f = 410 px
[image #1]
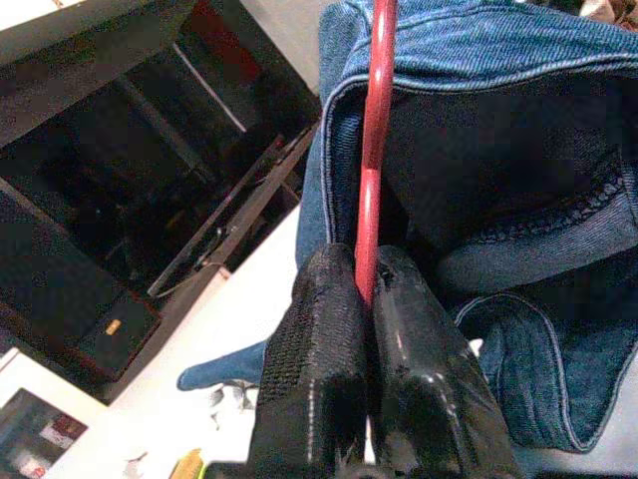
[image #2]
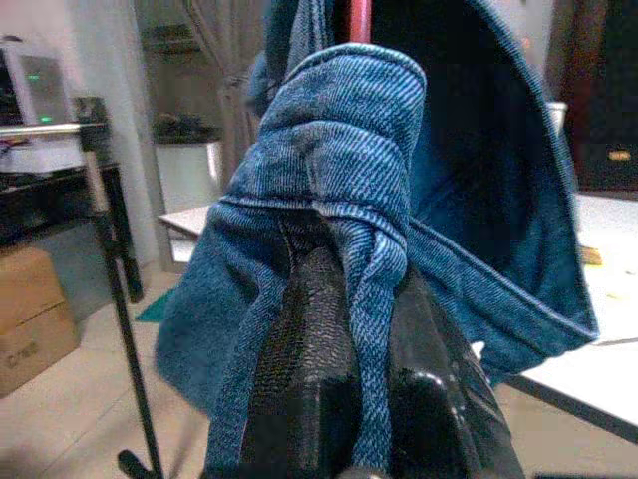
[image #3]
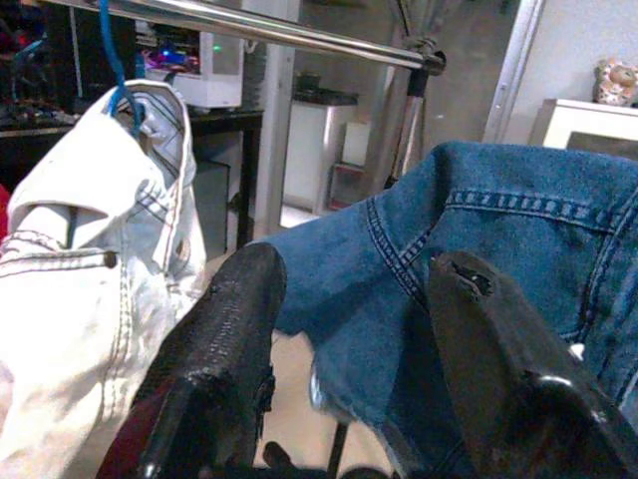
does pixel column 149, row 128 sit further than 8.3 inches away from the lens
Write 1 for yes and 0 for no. 1
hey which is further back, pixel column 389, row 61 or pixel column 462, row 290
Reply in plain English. Pixel column 389, row 61 is further away.
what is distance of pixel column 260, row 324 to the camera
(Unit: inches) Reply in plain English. Roughly 2.9 inches from the viewpoint.
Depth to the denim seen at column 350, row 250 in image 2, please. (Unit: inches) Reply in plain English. 2.7 inches from the camera.
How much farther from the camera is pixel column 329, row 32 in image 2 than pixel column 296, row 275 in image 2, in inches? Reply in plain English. Estimated 0.9 inches.
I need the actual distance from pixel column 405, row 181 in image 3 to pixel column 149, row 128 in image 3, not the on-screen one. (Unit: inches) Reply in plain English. Looks like 9.2 inches.
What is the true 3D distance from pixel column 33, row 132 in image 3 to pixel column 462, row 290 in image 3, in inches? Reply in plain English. Just about 41.7 inches.
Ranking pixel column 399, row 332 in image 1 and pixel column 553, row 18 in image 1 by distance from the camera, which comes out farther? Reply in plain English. Probably pixel column 553, row 18 in image 1.
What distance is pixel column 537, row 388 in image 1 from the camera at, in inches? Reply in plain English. Roughly 7.2 inches.
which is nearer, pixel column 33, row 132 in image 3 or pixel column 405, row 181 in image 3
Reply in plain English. Pixel column 405, row 181 in image 3.
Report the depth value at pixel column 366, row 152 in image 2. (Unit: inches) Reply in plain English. Around 2.9 inches.
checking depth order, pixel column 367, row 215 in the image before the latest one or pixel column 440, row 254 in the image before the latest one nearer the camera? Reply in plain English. Pixel column 367, row 215 in the image before the latest one.
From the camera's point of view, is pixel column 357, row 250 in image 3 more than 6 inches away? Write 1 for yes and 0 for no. 1
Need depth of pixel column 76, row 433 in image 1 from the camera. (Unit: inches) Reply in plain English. The depth is 41.3 inches.
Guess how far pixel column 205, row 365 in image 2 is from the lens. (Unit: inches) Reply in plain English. 4.8 inches, roughly.
